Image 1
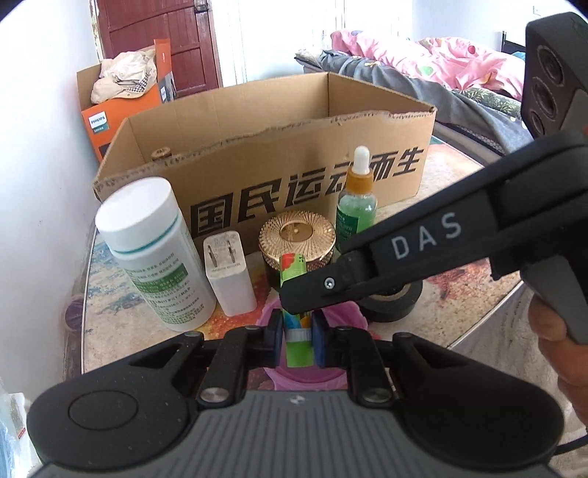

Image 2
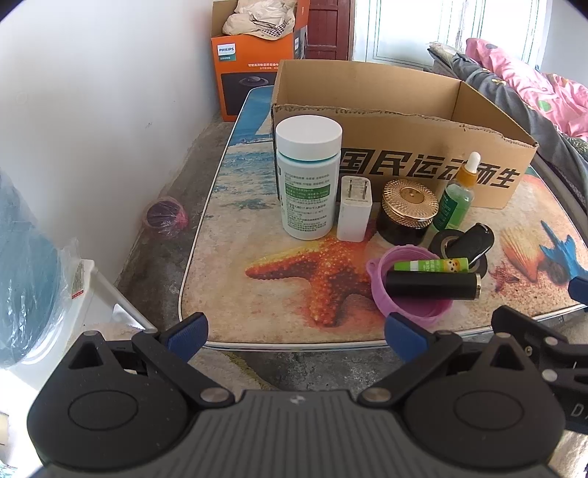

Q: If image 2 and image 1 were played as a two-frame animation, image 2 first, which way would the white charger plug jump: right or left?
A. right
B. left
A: B
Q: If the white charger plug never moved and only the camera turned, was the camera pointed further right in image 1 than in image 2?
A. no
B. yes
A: B
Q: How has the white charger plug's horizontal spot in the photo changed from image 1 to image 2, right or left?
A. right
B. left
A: A
